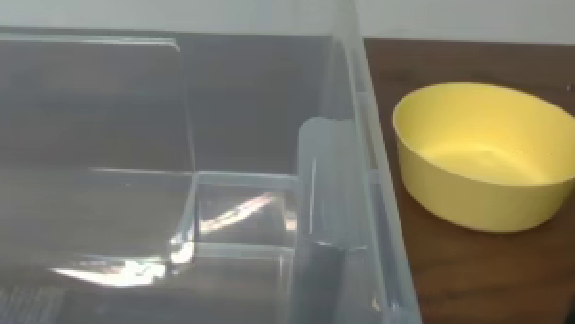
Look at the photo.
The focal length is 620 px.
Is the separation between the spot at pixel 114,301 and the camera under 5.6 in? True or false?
false

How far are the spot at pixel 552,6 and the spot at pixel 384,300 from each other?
approximately 19.9 in

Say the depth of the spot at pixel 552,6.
approximately 22.7 in

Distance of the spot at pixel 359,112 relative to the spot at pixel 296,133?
approximately 6.7 in

